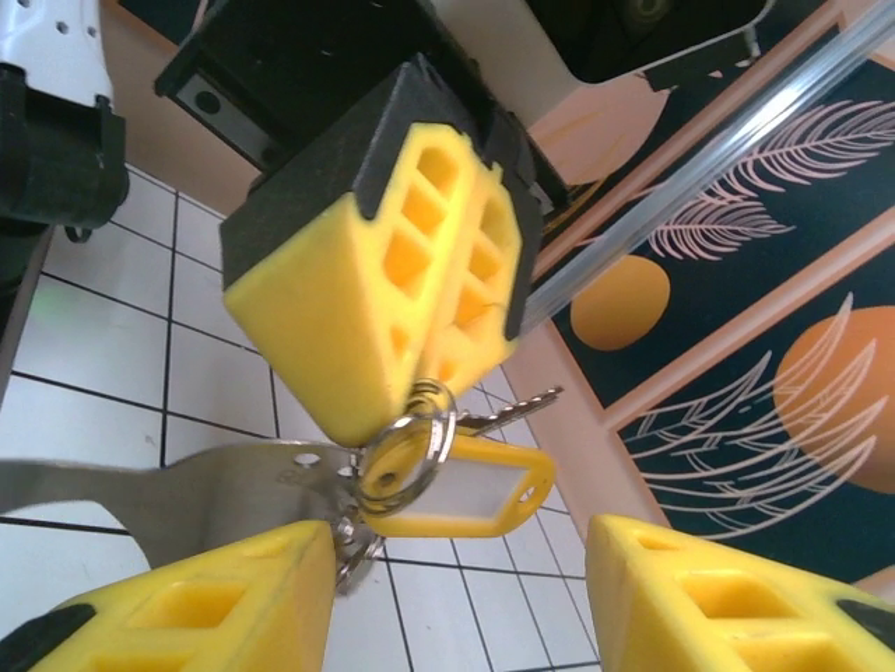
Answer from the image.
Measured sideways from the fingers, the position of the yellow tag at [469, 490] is 2 millimetres to the right.
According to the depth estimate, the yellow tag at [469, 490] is 107 millimetres from the camera.
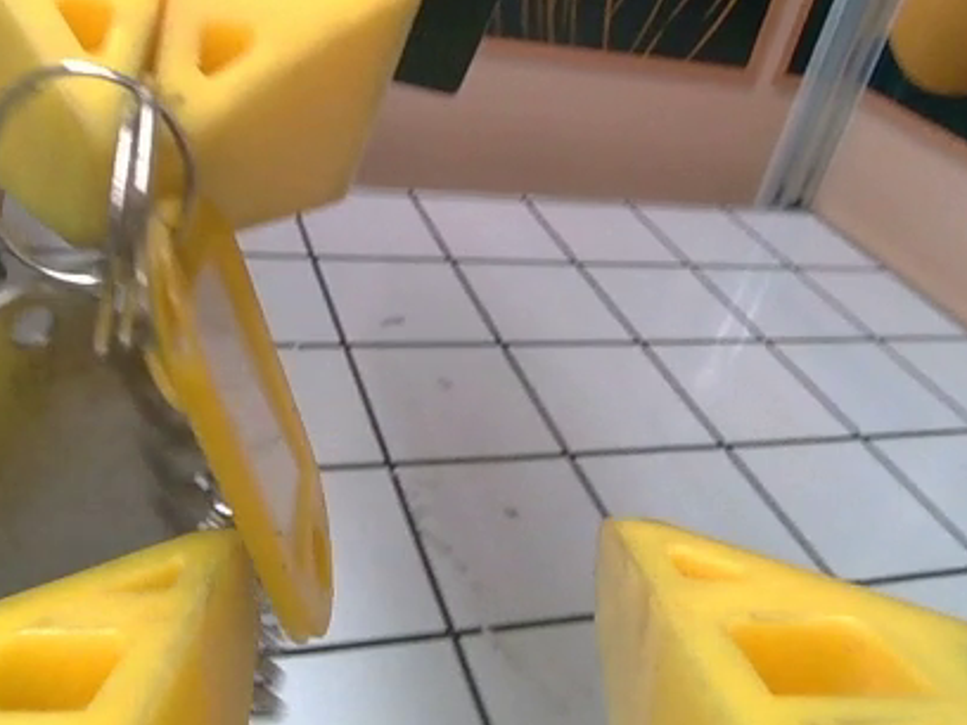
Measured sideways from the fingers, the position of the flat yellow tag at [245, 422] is 16 millimetres to the left.
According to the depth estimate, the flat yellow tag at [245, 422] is 84 millimetres from the camera.
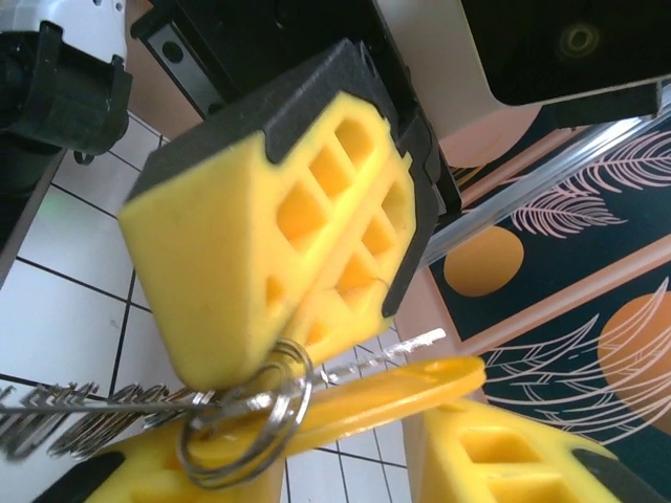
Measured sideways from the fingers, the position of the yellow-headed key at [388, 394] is 7 millimetres to the right.
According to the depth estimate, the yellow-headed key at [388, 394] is 69 millimetres from the camera.
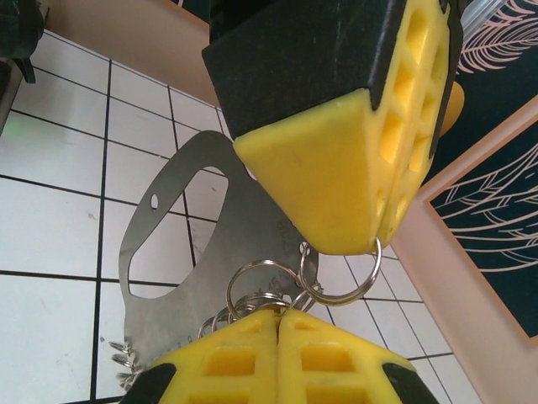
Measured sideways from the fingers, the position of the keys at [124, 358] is 119 millimetres to the left.
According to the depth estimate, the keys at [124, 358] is 267 millimetres from the camera.
